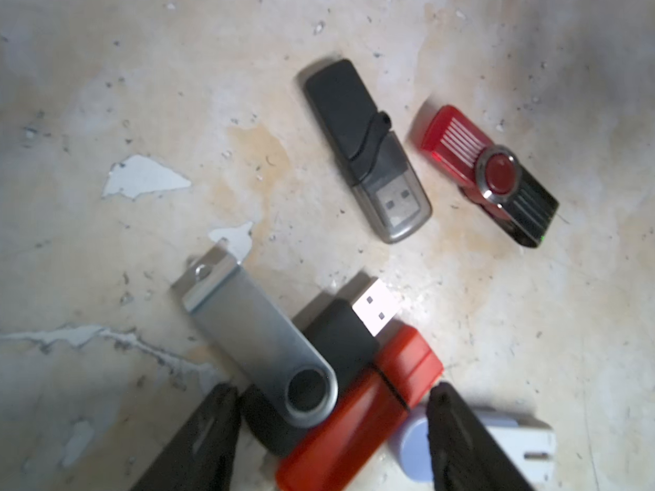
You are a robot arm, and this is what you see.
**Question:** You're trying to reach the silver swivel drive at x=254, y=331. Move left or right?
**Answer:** Easy: left.

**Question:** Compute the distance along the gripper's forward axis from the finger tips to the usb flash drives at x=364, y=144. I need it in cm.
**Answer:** Approximately 4.0 cm.

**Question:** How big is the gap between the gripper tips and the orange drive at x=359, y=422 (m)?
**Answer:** About 0.009 m straight-line.

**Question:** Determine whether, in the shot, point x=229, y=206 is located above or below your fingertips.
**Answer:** Point x=229, y=206 appears above the fingertips in the shot.

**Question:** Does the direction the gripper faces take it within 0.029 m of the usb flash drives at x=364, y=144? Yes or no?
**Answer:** no

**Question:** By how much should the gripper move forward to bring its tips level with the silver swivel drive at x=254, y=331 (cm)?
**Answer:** 0.6 cm in the pointing direction.

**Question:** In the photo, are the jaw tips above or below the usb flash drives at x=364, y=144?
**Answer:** In the photo, the jaw tips are below the usb flash drives at x=364, y=144.

